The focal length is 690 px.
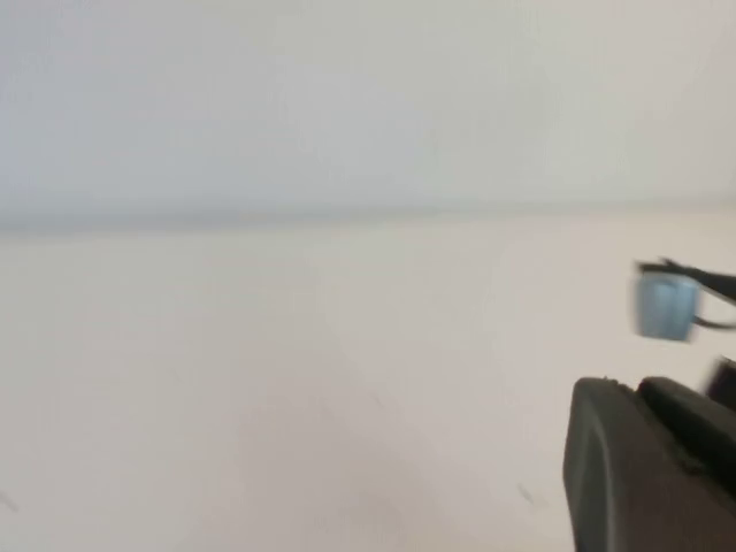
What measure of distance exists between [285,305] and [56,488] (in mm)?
244

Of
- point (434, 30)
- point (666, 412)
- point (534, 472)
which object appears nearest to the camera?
point (666, 412)

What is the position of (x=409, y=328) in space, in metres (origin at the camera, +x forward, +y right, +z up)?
(0.612, 0.041, -0.038)

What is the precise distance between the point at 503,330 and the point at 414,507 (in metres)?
0.21

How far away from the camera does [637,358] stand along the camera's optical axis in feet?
1.97

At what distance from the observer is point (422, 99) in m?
0.71

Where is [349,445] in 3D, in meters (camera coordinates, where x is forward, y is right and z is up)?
(0.495, -0.010, -0.115)

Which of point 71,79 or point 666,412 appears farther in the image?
point 71,79

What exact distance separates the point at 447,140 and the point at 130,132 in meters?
0.32

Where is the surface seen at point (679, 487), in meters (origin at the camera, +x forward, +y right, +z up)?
(0.075, 0.034, -0.022)

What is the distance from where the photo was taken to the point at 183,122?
0.66 m

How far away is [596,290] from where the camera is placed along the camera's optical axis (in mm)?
686

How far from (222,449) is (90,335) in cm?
16.9

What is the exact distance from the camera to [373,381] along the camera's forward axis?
1.807ft

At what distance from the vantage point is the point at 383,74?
26.81 inches

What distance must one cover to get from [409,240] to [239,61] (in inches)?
9.69

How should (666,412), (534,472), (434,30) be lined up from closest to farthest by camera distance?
(666,412) → (534,472) → (434,30)

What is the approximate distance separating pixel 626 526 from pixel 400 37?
2.133ft

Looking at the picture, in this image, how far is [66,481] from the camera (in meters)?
0.45

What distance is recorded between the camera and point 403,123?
2.353 ft

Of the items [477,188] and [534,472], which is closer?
[534,472]

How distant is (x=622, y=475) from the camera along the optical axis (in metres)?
0.08

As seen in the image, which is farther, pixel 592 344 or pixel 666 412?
pixel 592 344
